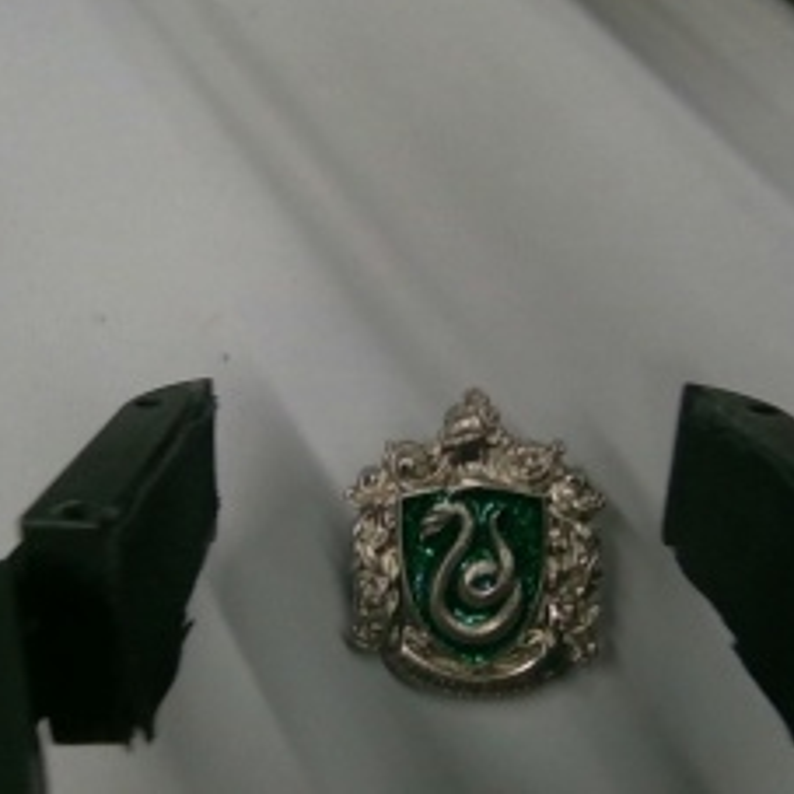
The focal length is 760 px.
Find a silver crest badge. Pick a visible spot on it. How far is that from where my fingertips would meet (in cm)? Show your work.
Where the fingertips would meet: pixel (425, 432), depth ≈ 11.2 cm
Silver crest badge: pixel (473, 533), depth ≈ 9.9 cm
Forward = object depth - fingertip depth = 9.9 - 11.2 = -1.3 cm
Right of the fingertips ≈ 0.5 cm
Down from the fingertips ≈ 1.2 cm
Distance = √(forward² + right² + down²) = √((-1.3)² + 0.5² + 1.2²) = 1.8 cm
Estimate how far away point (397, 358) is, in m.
0.119
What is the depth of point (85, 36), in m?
0.147
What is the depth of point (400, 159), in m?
0.134
